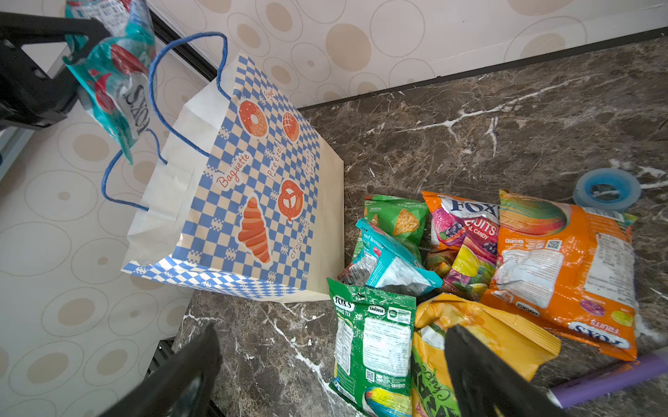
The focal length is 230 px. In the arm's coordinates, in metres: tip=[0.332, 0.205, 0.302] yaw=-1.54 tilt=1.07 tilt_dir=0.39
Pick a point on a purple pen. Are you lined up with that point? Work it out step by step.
Purple pen: at (604, 385)
Where the gripper would land if it went straight down: (450, 339)
Offset right in the picture ≈ 0.129 m
Offset up in the picture ≈ -0.037 m
Picture right, in the arm's axes = (cos(yaw), sin(yaw)) = (cos(-1.54), sin(-1.54)) = (0.031, -1.000)
Picture up, in the arm's axes = (-sin(yaw), cos(yaw)) = (1.000, 0.031)
Move = offset right × picture right + offset up × picture up = 0.129 × (0.031, -1.000) + (-0.037) × (1.000, 0.031) = (-0.033, -0.130) m
Target = tip + move = (0.332, 0.205) + (-0.033, -0.130) = (0.299, 0.075) m
Distance to move = √((-0.033)² + (-0.130)²) = 0.134 m
Lined up (within 0.02 m)? 0.134 ≥ 0.02, so no
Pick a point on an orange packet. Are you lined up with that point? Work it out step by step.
Orange packet: at (562, 281)
Where the gripper would land if it went straight down: (450, 339)
Offset right in the picture ≈ 0.126 m
Offset up in the picture ≈ 0.049 m
Picture right, in the arm's axes = (cos(yaw), sin(yaw)) = (cos(-1.54), sin(-1.54)) = (0.031, -1.000)
Picture up, in the arm's axes = (-sin(yaw), cos(yaw)) = (1.000, 0.031)
Move = offset right × picture right + offset up × picture up = 0.126 × (0.031, -1.000) + 0.049 × (1.000, 0.031) = (0.053, -0.124) m
Target = tip + move = (0.332, 0.205) + (0.053, -0.124) = (0.385, 0.081) m
Distance to move = √(0.053² + (-0.124)²) = 0.135 m
Lined up (within 0.02 m)? 0.135 ≥ 0.02, so no
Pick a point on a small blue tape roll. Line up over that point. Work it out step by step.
Small blue tape roll: at (597, 178)
Where the gripper would land if it went straight down: (450, 339)
Offset right in the picture ≈ 0.198 m
Offset up in the picture ≈ 0.154 m
Picture right, in the arm's axes = (cos(yaw), sin(yaw)) = (cos(-1.54), sin(-1.54)) = (0.031, -1.000)
Picture up, in the arm's axes = (-sin(yaw), cos(yaw)) = (1.000, 0.031)
Move = offset right × picture right + offset up × picture up = 0.198 × (0.031, -1.000) + 0.154 × (1.000, 0.031) = (0.160, -0.193) m
Target = tip + move = (0.332, 0.205) + (0.160, -0.193) = (0.492, 0.012) m
Distance to move = √(0.160² + (-0.193)²) = 0.251 m
Lined up already (within 0.02 m)? 0.251 ≥ 0.02, so no
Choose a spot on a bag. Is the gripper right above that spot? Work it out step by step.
Bag: at (374, 313)
Where the gripper would land if it went straight down: (450, 339)
Offset right in the picture ≈ -0.075 m
Offset up in the picture ≈ 0.029 m
Picture right, in the arm's axes = (cos(yaw), sin(yaw)) = (cos(-1.54), sin(-1.54)) = (0.031, -1.000)
Picture up, in the arm's axes = (-sin(yaw), cos(yaw)) = (1.000, 0.031)
Move = offset right × picture right + offset up × picture up = -0.075 × (0.031, -1.000) + 0.029 × (1.000, 0.031) = (0.027, 0.076) m
Target = tip + move = (0.332, 0.205) + (0.027, 0.076) = (0.359, 0.281) m
Distance to move = √(0.027² + 0.076²) = 0.081 m
Lined up (within 0.02 m)? 0.081 ≥ 0.02, so no
